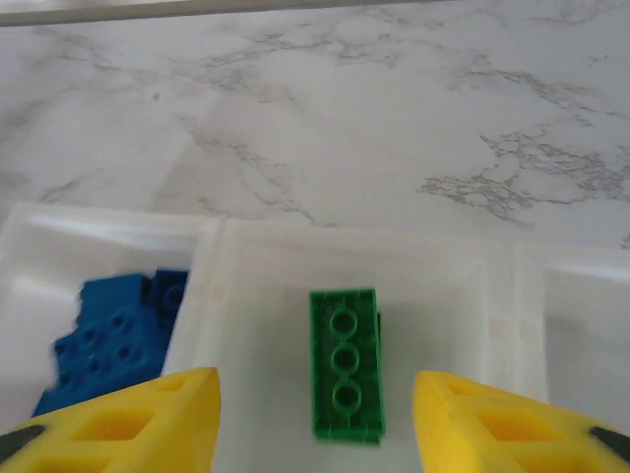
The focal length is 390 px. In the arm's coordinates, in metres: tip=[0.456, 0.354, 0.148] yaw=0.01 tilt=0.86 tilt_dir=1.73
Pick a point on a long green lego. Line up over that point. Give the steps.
Long green lego: pixel (346, 363)
Spot straight below the gripper: (351, 398)
Gap right in the picture ≈ -0.002 m
Gap up in the picture ≈ 0.015 m
Picture right, in the arm's axes = (cos(yaw), sin(yaw)) = (cos(0.01), sin(0.01)) = (1.000, 0.010)
Picture up, in the arm's axes = (-sin(yaw), cos(yaw)) = (-0.010, 1.000)
Move = gap right × picture right + gap up × picture up = -0.002 × (1.000, 0.010) + 0.015 × (-0.010, 1.000) = (-0.002, 0.015) m
New position = tip + move = (0.456, 0.354) + (-0.002, 0.015) = (0.454, 0.369) m
Distance to move = √((-0.002)² + 0.015²) = 0.015 m
Lined up before the move (within 0.02 m)? 0.015 < 0.02, so yes
